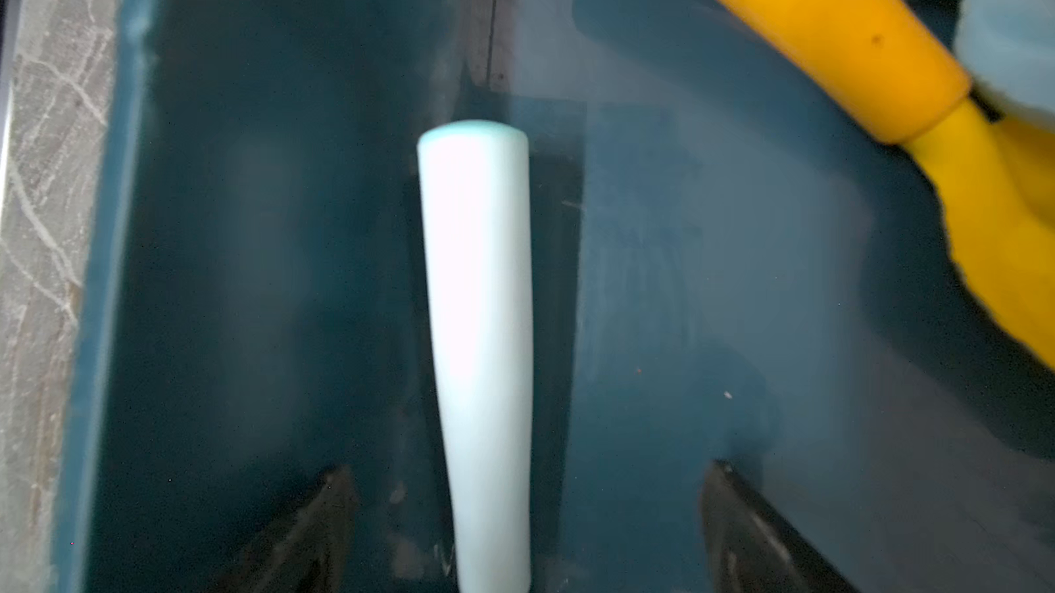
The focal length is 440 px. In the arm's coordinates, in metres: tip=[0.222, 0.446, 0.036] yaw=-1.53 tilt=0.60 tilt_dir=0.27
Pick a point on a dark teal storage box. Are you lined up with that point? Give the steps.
Dark teal storage box: at (960, 485)
Spot straight below the gripper: (547, 457)
Gap right in the image ≈ 0.093 m
Gap up in the image ≈ 0.000 m
Image right, in the arm's axes = (cos(yaw), sin(yaw)) = (cos(-1.53), sin(-1.53)) = (0.041, -0.999)
Image up, in the arm's axes = (-sin(yaw), cos(yaw)) = (0.999, 0.041)
Move = gap right × image right + gap up × image up = 0.093 × (0.041, -0.999) + 0.000 × (0.999, 0.041) = (0.004, -0.093) m
Target = tip + move = (0.222, 0.446) + (0.004, -0.093) = (0.226, 0.353) m
Length of the move = √(0.004² + (-0.093)²) = 0.093 m
Lined up (within 0.02 m)? 0.093 ≥ 0.02, so no
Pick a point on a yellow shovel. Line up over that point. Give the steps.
Yellow shovel: at (1048, 203)
Spot straight below the gripper: (547, 457)
Gap right in the image ≈ 0.110 m
Gap up in the image ≈ 0.058 m
Image right, in the arm's axes = (cos(yaw), sin(yaw)) = (cos(-1.53), sin(-1.53)) = (0.041, -0.999)
Image up, in the arm's axes = (-sin(yaw), cos(yaw)) = (0.999, 0.041)
Move = gap right × image right + gap up × image up = 0.110 × (0.041, -0.999) + 0.058 × (0.999, 0.041) = (0.062, -0.108) m
Target = tip + move = (0.222, 0.446) + (0.062, -0.108) = (0.284, 0.338) m
Length of the move = √(0.062² + (-0.108)²) = 0.125 m
Already lined up (within 0.02 m)? 0.125 ≥ 0.02, so no
